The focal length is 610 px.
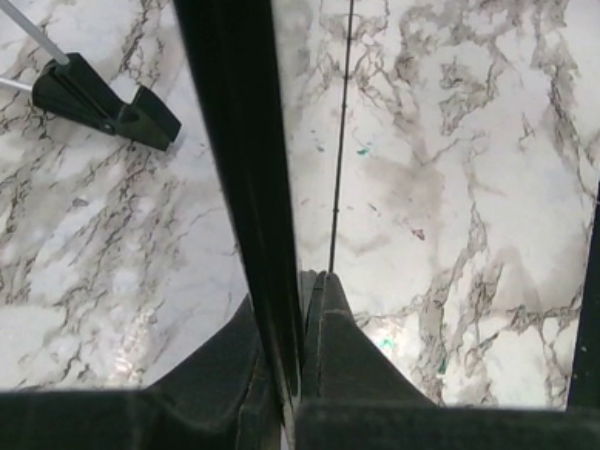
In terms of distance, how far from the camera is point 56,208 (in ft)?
0.979

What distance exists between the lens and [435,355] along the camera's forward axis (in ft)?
1.033

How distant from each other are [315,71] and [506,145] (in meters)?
0.138

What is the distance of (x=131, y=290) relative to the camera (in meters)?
0.289

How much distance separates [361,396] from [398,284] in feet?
0.847

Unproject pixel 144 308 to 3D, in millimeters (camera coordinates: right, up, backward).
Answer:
(-73, -39, -287)

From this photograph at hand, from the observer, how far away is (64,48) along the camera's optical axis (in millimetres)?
344

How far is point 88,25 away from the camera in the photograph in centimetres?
35.6

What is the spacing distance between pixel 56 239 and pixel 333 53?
0.698 feet

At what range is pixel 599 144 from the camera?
428 mm

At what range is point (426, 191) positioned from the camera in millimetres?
364

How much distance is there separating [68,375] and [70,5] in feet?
0.723

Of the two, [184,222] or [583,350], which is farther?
[583,350]

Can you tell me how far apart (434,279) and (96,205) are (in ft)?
0.603

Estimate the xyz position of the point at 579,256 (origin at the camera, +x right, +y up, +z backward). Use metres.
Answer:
(0.176, -0.020, -0.373)

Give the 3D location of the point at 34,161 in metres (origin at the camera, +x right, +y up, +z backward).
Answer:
(-0.133, 0.032, -0.307)

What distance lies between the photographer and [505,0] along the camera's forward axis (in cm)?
47.8

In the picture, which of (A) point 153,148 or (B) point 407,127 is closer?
(A) point 153,148

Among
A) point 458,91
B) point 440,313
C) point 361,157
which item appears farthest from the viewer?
point 458,91

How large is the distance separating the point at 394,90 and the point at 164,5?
156mm

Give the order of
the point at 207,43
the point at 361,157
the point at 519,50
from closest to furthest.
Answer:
the point at 207,43 < the point at 361,157 < the point at 519,50

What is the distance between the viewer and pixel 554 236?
14.76 inches

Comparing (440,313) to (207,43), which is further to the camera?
(440,313)
